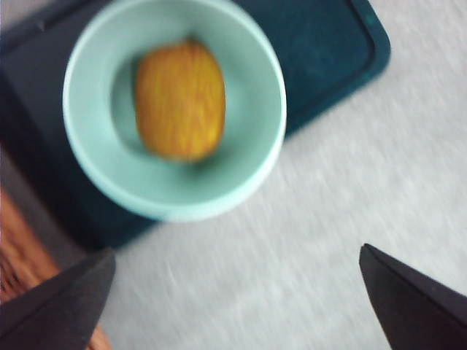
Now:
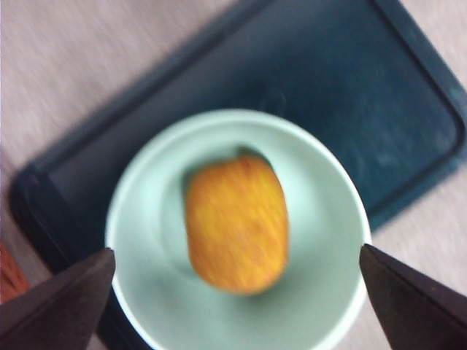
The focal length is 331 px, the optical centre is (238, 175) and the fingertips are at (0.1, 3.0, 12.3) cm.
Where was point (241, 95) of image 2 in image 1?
out of view
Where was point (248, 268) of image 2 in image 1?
[187, 135]
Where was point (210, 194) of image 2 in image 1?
[157, 65]
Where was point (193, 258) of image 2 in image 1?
[141, 125]
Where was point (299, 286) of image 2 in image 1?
[229, 158]
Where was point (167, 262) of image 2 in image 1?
[118, 137]
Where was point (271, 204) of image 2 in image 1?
[210, 81]
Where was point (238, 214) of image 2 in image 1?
[181, 85]
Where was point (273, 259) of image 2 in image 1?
[210, 129]
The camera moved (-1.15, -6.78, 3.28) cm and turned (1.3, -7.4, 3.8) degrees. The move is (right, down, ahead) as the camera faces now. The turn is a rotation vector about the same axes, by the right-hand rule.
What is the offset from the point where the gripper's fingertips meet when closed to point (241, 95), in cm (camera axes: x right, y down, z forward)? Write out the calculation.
Same point in image 1: out of view, so can't triangulate
Depth ≈ 21.3 cm
Right of the camera = (x − centre x) × depth ÷ focal length = (241 − 238) × 21.3 ÷ 331 = 0.2 cm
Down from the camera = (y − centre y) × depth ÷ focal length = (95 − 175) × 21.3 ÷ 331 = -5.1 cm
From the fingertips = (right, down, depth) − fingertips = (0.2, -5.1, 21.3) − (0.1, 3.0, 12.3) = (0.1, -8.1, 9.0) cm
If I closed now, would that point be between the fingertips? no
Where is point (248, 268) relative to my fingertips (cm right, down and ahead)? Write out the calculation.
Same point in image 1: (187, 135)
Lens distortion: small
With the camera's turn undone = (187, 135) rotated by (-1.3, 7.4, -3.8) degrees = (228, 145)
Parallax in y = 145 − 268 = -123 px
Pixels from centre = 145 − 175 = -30 px
Depth = (focal length × move down − pixels from centre × move ahead) ÷ parallax = (331 × (-6.78) − (-30) × 3.28) ÷ (-123) = (-2244.18 − (-98.4)) ÷ (-123) = -2145.78 ÷ (-123) = 17.4 cm
Right of the camera = (x − centre x) × depth ÷ focal length = (248 − 238) × 17.4 ÷ 331 = 0.5 cm
Down from the camera = (y − centre y) × depth ÷ focal length = (268 − 175) × 17.4 ÷ 331 = 4.9 cm
From the fingertips = (right, down, depth) − fingertips = (0.5, 4.9, 17.4) − (0.1, 3.0, 12.3) = (0.4, 1.9, 5.1) cm
If I closed now, would that point be between the fingertips? no
